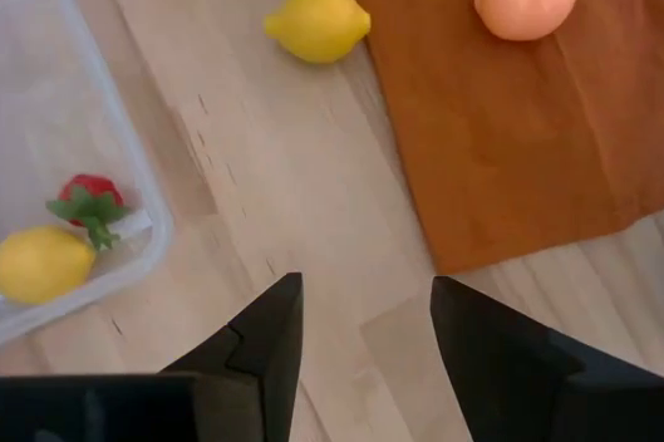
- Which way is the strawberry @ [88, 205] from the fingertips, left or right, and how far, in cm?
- The side-to-side move that centers the gripper on the strawberry @ [88, 205] is 14 centimeters to the left.
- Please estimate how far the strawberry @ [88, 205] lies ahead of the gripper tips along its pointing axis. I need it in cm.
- In the gripper's forward direction, the gap from the tips to the strawberry @ [88, 205] measures 12 centimeters.
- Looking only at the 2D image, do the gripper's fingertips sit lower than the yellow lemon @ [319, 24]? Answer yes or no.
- Yes.
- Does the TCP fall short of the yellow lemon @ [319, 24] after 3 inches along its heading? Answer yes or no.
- Yes.
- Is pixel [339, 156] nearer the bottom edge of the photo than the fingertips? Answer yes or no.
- No.
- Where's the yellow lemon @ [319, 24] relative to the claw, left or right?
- To reach the yellow lemon @ [319, 24], the hand has to go left.
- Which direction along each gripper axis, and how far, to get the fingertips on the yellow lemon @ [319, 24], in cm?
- The fingertips will meet the yellow lemon @ [319, 24] after a gripper-frame move of 1 centimeter to the left, 8 centimeters up and 16 centimeters forward.
